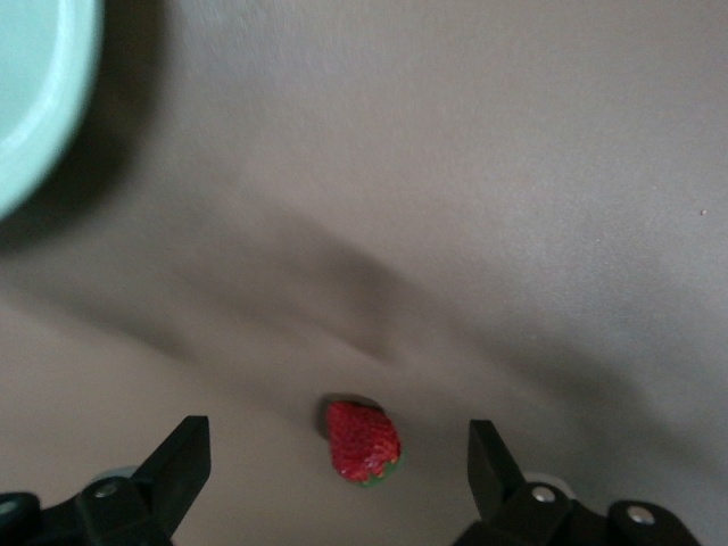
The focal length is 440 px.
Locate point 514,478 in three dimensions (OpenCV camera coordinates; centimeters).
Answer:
(3.9, 5.3, 11.6)

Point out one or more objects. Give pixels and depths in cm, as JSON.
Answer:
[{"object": "strawberry", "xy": [363, 443], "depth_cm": 19.5}]

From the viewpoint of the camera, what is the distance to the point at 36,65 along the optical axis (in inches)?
6.12

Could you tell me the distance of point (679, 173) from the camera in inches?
6.77

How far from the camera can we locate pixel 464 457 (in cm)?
21.4

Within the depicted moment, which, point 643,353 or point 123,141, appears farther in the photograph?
point 643,353

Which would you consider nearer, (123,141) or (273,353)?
(123,141)

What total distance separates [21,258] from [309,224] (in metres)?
0.124

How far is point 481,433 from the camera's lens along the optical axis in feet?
0.450

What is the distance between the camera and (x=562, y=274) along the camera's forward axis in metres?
0.185

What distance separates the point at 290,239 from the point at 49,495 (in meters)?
0.187

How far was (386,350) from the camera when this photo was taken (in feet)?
0.647

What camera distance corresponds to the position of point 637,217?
0.177m

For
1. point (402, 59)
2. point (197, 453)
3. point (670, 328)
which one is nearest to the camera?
point (197, 453)

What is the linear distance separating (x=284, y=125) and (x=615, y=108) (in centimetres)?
12.6

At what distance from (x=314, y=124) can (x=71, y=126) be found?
8.1 cm

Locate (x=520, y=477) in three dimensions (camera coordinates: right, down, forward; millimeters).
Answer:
(41, 53, 117)

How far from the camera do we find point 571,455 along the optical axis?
0.213 m
